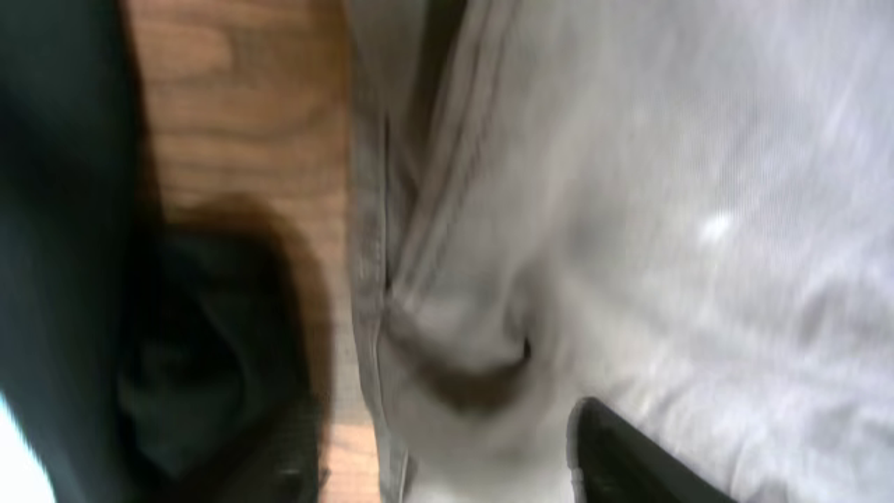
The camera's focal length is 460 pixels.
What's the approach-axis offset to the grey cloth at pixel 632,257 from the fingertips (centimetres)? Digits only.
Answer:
4.7
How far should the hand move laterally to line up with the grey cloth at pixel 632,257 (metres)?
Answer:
right 0.054
